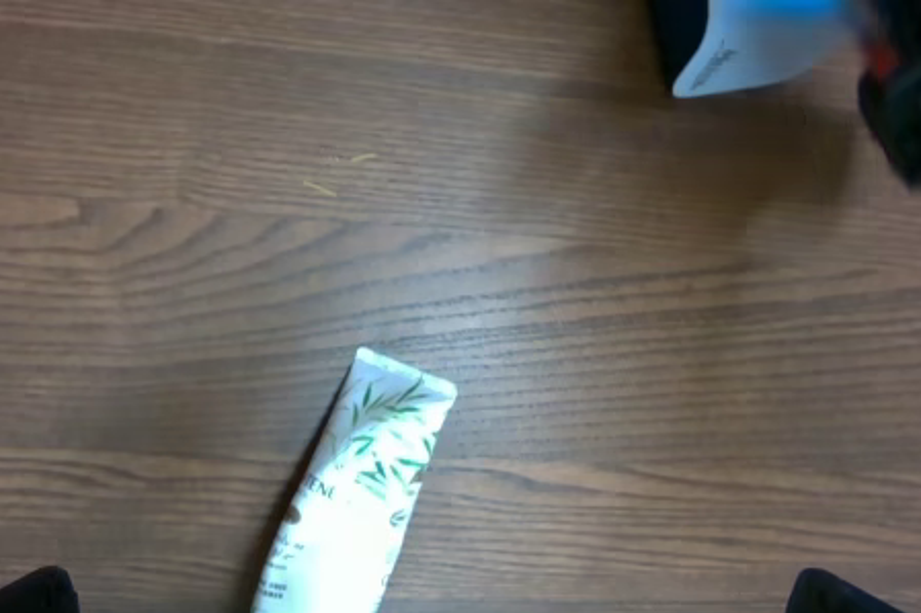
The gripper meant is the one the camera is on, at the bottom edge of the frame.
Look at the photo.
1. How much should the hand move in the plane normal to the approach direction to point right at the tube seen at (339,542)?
It's 3.6 cm left and 12.4 cm down.
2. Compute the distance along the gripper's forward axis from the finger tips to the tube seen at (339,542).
15.9 cm.
